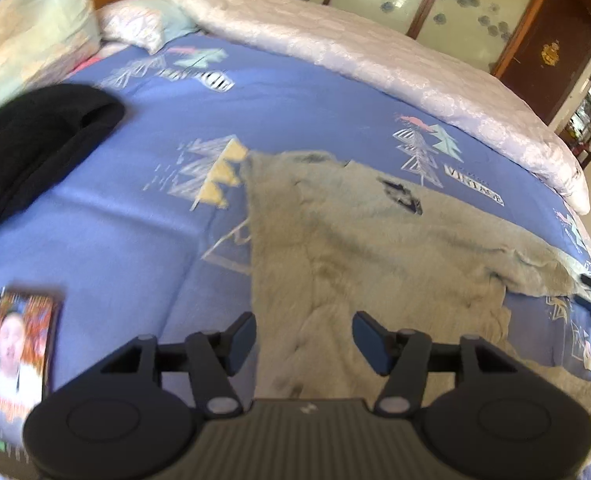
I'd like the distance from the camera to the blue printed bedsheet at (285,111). roughly 44 cm
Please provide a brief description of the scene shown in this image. A black two-fingered gripper is positioned above a bed with a blue printed sheet, on which lie a greyish-beige garment, a black cloth item and a pale bundled cover.
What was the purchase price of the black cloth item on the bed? The photo cannot show that.
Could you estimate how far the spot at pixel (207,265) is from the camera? roughly 23 cm
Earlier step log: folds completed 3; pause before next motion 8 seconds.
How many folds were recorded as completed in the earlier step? 3 folds
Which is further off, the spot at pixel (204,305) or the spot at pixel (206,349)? the spot at pixel (204,305)
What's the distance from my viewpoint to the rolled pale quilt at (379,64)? roughly 64 cm
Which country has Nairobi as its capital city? Kenya
